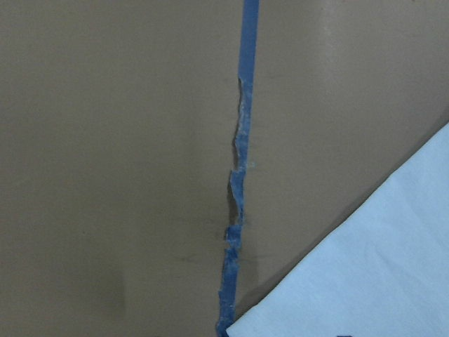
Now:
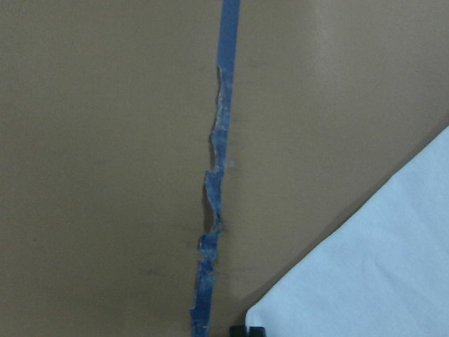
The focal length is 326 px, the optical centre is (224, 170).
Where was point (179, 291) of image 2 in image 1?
[209, 276]
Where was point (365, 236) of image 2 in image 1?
[367, 227]
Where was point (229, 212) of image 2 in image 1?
[251, 207]
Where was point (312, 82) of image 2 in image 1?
[321, 91]
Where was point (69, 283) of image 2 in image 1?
[115, 269]
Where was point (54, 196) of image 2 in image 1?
[100, 194]
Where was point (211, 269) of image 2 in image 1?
[236, 257]
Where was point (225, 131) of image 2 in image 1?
[246, 136]
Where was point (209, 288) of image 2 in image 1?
[234, 272]
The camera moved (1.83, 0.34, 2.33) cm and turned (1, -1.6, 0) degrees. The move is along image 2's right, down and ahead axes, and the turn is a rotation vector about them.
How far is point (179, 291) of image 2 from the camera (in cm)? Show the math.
Match in image 1: (209, 276)
Lens distortion: small
Corrected for the turn = (209, 276) rotated by (-1, 1.6, 0) degrees = (218, 282)
Parallax in x = 218 - 179 = 39 px
Pixels from centre = 218 - 224 = -6 px
Depth = (focal length · move right - pixels from centre · move ahead) / parallax = (326 · 1.83 - (-6) · 2.33) / 39 = (596.58 - (-13.98)) / 39 = 610.56 / 39 = 15.7 cm
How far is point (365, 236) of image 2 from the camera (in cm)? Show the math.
Match in image 1: (367, 227)
Lens distortion: small
Corrected for the turn = (367, 227) rotated by (-1, 1.6, 0) degrees = (378, 234)
Parallax in x = 378 - 365 = 13 px
Pixels from centre = 378 - 224 = 154 px
Depth = (focal length · move right - pixels from centre · move ahead) / parallax = (326 · 1.83 - 154 · 2.33) / 13 = (596.58 - 358.82) / 13 = 237.76 / 13 = 18.3 cm
